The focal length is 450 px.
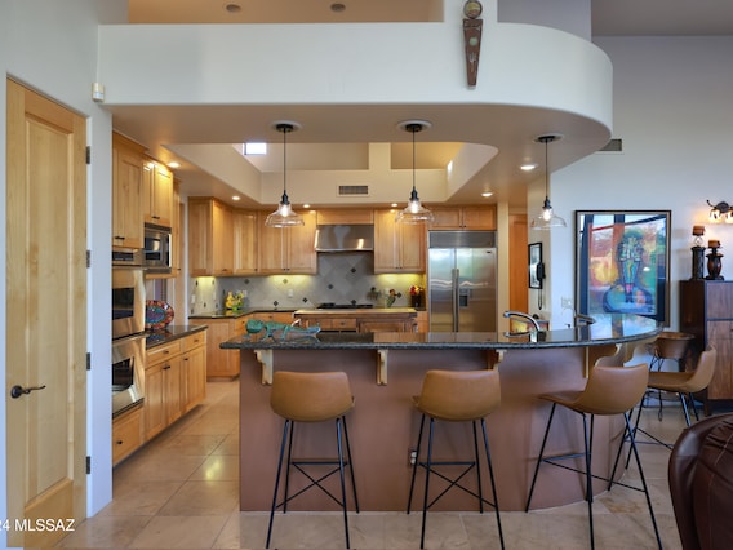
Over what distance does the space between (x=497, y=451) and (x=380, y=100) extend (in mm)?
2244

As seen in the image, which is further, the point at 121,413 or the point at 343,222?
the point at 343,222

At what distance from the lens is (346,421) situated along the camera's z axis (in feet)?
9.15

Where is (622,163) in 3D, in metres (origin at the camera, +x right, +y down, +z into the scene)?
(2.65, -1.15, 4.60)

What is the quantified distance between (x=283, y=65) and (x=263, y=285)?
485cm

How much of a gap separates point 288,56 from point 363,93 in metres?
0.49

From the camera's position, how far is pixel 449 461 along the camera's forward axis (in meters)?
2.75

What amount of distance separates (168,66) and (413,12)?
2.38 metres

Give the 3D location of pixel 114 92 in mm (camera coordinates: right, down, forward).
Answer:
(-1489, -1079, 2701)

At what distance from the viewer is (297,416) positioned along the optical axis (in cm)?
238

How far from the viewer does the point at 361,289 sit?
715 cm

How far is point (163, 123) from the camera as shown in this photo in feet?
9.88

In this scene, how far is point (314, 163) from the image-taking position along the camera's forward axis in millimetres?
7189

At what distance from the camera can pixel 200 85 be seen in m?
2.67

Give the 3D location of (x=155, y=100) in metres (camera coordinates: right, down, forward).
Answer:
(-1.24, -1.03, 2.69)

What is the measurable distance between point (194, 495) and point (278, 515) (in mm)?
650

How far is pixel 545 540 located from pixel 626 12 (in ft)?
14.8

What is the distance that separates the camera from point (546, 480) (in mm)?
2758

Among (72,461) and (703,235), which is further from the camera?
(703,235)

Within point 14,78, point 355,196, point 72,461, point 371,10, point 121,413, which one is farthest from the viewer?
point 355,196

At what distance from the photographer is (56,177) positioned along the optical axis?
2418 mm

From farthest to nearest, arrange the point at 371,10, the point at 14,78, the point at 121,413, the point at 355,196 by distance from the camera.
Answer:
the point at 355,196, the point at 371,10, the point at 121,413, the point at 14,78
